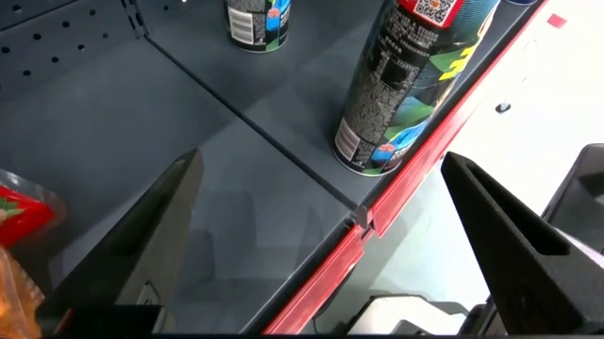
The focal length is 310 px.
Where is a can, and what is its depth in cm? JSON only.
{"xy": [427, 33], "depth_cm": 15.5}
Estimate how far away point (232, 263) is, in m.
0.225
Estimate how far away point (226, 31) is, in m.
0.338
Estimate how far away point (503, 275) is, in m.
0.092
